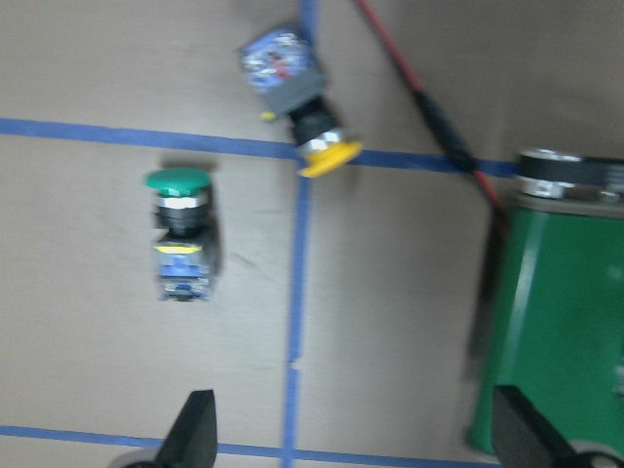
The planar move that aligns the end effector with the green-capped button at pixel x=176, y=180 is 3.7 inches left and 3.0 inches up.
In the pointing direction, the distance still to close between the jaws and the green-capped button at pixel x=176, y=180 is 4.4 inches.
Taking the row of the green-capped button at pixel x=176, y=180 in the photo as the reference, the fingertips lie below it.
